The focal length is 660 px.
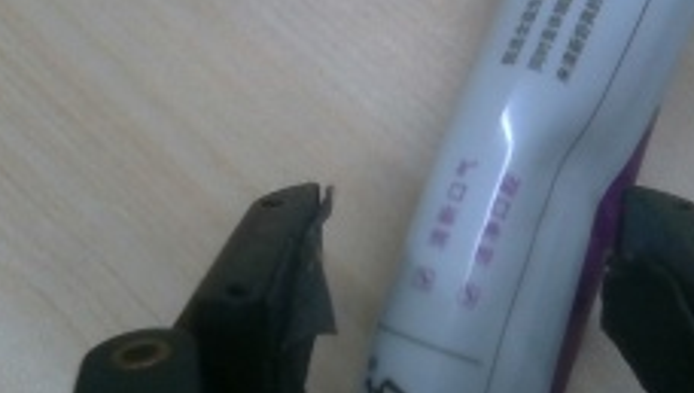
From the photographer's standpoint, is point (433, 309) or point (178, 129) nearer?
point (433, 309)

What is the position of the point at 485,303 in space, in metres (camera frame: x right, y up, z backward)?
(0.020, -0.016, -0.096)

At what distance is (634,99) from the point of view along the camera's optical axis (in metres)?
0.10

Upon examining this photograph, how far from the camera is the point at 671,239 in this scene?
76mm

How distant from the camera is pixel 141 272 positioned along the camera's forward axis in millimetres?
130

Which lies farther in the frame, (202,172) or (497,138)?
(202,172)

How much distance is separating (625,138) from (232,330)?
6.0cm

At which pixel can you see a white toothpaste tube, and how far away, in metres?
(585,83), 0.098 metres

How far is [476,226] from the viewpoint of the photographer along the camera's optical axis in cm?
9.7

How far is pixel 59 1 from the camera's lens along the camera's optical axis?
0.456 feet

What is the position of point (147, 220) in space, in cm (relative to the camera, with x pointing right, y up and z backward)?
(-3.8, -0.5, -13.1)

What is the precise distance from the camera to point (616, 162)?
0.287 ft

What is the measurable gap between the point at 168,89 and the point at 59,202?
0.099 feet

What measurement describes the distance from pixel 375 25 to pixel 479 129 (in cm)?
4.1

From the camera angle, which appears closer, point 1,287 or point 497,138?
point 497,138

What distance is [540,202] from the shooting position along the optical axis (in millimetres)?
98

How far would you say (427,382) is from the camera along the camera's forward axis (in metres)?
0.10
